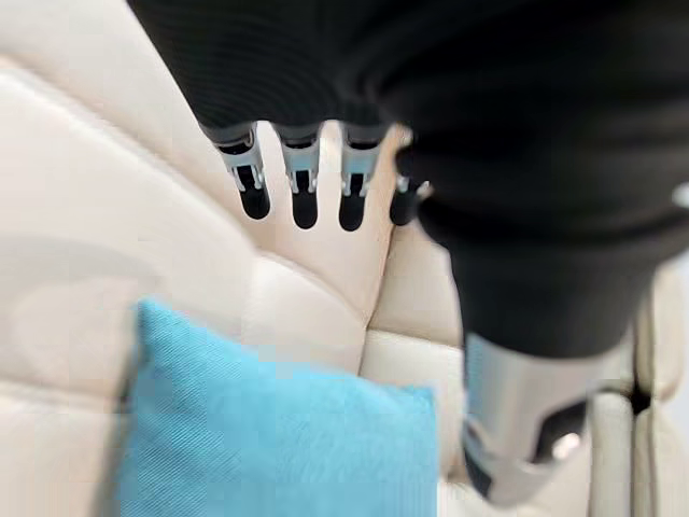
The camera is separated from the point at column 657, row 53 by 3.8 cm.
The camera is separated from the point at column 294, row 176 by 15.9 cm.
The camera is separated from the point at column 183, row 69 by 7.3 cm.
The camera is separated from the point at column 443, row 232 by 6.2 cm.
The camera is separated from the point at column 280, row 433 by 25.1 cm.
